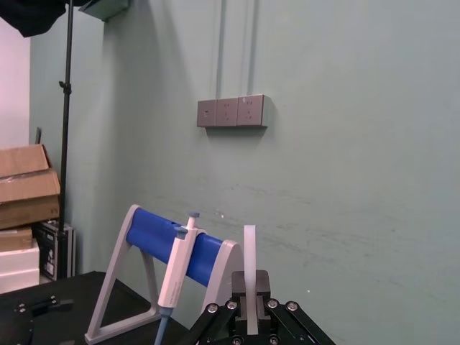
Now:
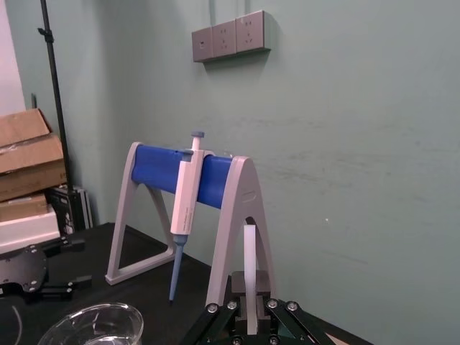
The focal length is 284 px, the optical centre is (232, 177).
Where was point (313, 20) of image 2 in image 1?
[306, 109]
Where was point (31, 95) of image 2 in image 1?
[36, 129]
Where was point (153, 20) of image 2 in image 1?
[164, 83]
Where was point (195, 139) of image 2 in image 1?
[190, 218]
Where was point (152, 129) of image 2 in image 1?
[150, 179]
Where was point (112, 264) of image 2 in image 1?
[94, 323]
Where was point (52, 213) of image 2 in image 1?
[36, 249]
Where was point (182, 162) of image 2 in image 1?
[176, 239]
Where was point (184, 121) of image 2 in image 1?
[181, 177]
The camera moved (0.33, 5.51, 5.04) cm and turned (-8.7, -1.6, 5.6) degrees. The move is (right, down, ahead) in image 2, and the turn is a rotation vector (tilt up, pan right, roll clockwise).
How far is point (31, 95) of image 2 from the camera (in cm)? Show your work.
Same point in image 1: (36, 129)
Lens distortion: small
With the camera's turn undone = (36, 129) rotated by (8.7, 1.6, -5.6) degrees = (35, 104)
Disparity in y = 104 - 95 = 9 px, too small to triangulate
Depth by eye ~ 205.8 cm
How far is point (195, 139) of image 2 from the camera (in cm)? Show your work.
Same point in image 1: (190, 218)
Lens distortion: small
With the camera's turn undone = (190, 218) rotated by (8.7, 1.6, -5.6) degrees = (201, 178)
Disparity in y = 178 - 139 = 39 px
Pixels from centre = 178 - 177 = 1 px
Depth = (focal length * move down - pixels from centre * move ahead) / disparity = (284 * 5.51 - 1 * 5.04) / 39 = (1564.84 - 5.04) / 39 = 1559.8 / 39 = 40.0 cm
